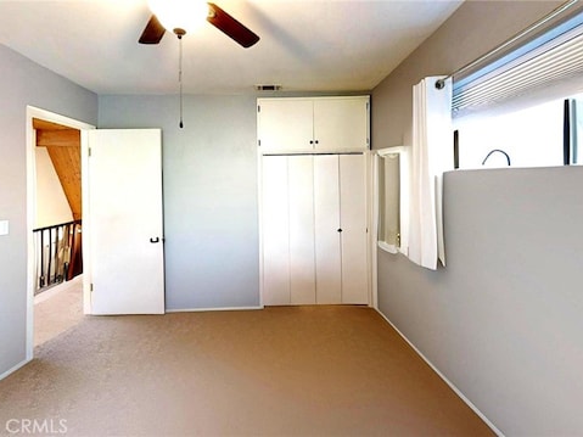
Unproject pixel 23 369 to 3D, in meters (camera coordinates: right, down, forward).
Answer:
(-2.07, 1.16, 2.42)

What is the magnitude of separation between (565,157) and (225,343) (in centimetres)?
265

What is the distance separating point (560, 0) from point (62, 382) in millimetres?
3548

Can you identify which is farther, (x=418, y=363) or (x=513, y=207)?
(x=418, y=363)

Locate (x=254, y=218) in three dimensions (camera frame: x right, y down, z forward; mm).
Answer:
(-433, -1, 3785)

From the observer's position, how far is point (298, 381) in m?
2.33

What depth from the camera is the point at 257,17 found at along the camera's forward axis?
2072mm

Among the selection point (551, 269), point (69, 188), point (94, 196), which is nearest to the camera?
point (551, 269)

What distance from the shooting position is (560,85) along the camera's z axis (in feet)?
4.89

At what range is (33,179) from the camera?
2589 mm

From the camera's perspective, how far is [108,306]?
3.53 metres

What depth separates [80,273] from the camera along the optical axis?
5.18 metres

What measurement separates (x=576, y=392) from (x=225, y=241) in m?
3.06

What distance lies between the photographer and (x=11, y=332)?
239cm

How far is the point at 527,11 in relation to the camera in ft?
5.18

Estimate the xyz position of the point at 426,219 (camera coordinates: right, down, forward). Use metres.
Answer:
(0.88, 0.01, 2.22)

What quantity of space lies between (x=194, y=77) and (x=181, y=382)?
105 inches

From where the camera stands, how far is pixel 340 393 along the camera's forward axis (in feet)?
7.19

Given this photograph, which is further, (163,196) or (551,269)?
(163,196)

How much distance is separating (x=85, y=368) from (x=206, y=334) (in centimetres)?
101

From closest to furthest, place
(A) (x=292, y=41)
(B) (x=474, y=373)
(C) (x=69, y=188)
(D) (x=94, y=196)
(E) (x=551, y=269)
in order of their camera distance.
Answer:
(E) (x=551, y=269) → (B) (x=474, y=373) → (A) (x=292, y=41) → (D) (x=94, y=196) → (C) (x=69, y=188)

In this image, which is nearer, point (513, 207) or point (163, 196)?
point (513, 207)

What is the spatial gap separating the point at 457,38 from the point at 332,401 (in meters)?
2.41
